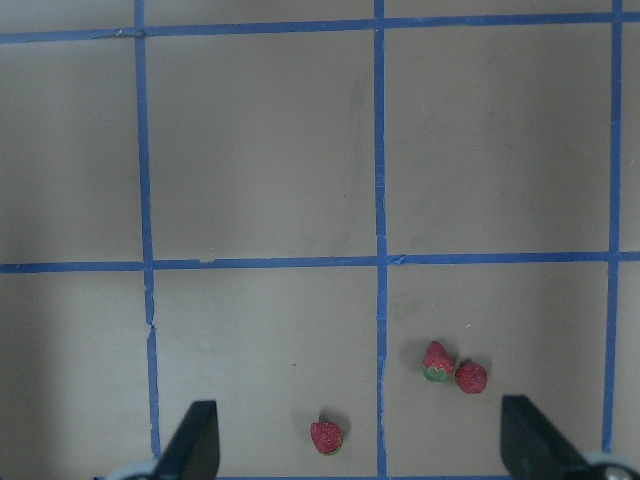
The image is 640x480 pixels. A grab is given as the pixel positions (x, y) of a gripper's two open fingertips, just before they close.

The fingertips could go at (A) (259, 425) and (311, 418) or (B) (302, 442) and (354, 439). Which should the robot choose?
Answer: B

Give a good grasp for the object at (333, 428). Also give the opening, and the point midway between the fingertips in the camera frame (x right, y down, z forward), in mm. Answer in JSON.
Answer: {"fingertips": [[301, 432], [351, 434]], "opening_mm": 53, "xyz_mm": [5, 200, 485]}

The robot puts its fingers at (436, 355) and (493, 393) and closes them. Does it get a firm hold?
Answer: No

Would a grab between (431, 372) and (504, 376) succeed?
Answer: No

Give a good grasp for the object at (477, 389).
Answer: [[466, 408], [471, 340]]

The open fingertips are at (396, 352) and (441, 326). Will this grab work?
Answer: No

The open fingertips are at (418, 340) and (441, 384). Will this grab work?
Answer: Yes

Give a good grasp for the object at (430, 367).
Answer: [[412, 375], [455, 347]]

